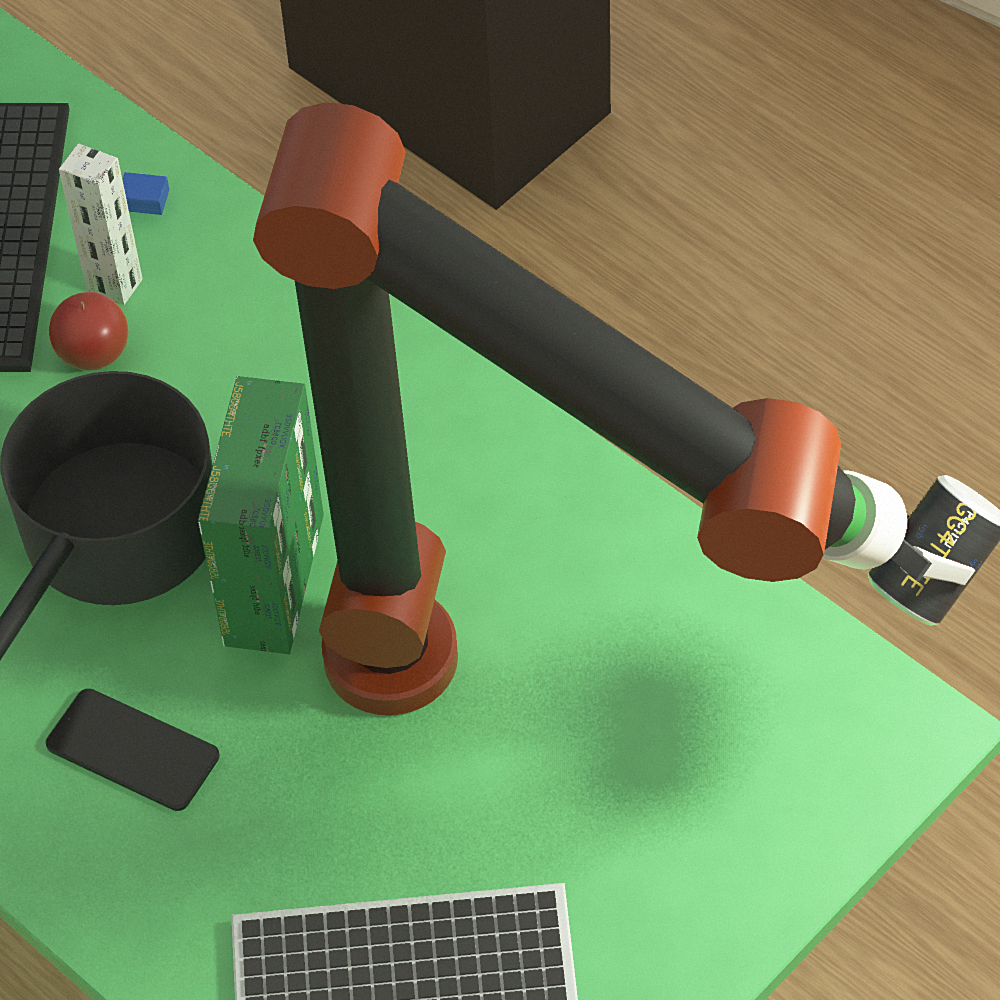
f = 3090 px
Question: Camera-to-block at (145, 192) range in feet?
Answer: 10.7 feet

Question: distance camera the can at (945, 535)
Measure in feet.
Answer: 8.5 feet

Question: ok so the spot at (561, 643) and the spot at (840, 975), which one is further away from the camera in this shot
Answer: the spot at (840, 975)

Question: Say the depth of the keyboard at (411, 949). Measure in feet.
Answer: 9.0 feet

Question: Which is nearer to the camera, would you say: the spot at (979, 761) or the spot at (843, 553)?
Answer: the spot at (843, 553)

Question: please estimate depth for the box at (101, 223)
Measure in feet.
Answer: 10.2 feet

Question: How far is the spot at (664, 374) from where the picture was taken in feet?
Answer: 7.8 feet

